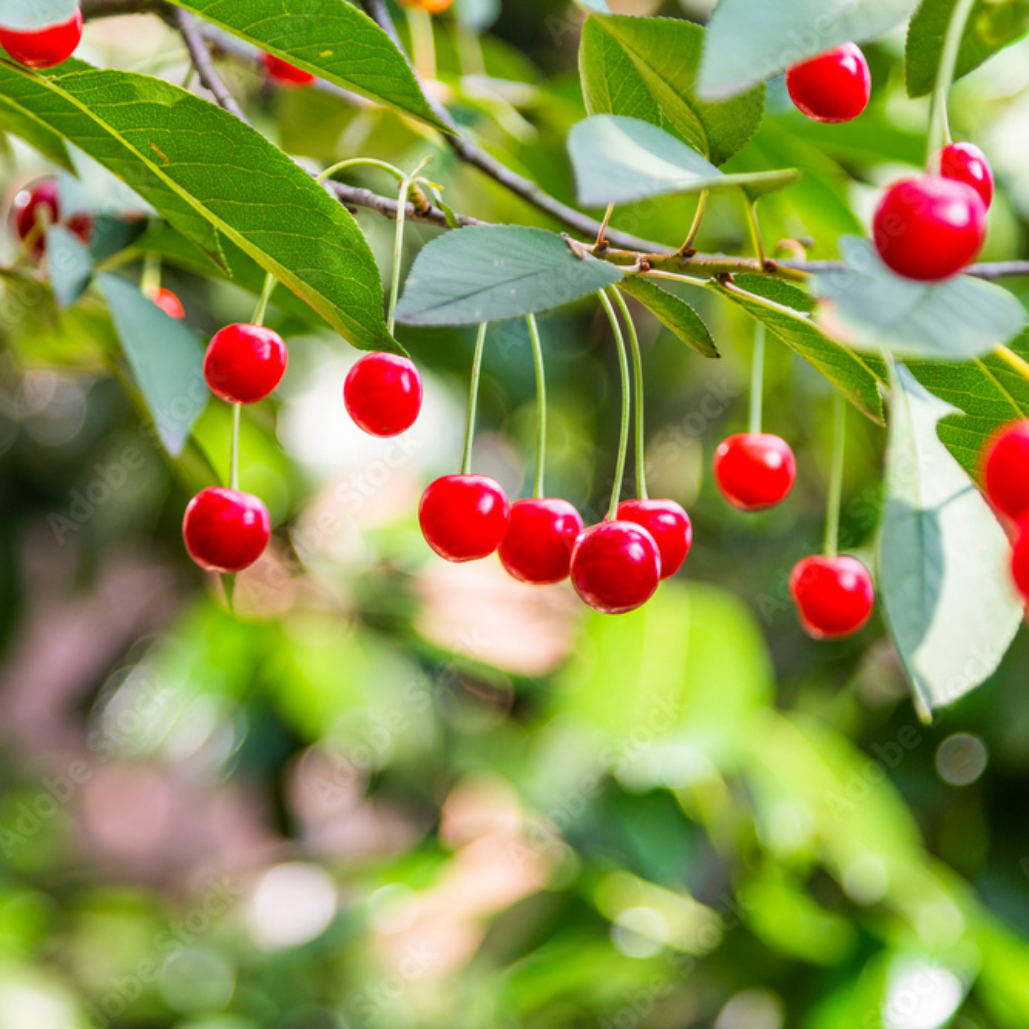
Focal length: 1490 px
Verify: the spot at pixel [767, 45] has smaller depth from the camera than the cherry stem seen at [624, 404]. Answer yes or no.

Yes.

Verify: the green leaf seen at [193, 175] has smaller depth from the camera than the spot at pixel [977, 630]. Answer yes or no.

No.

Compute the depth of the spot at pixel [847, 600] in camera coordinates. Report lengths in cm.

34.6 centimetres.

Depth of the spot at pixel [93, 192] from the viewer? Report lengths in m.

0.370 metres.

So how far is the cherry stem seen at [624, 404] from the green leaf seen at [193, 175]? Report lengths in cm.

9.7 centimetres.

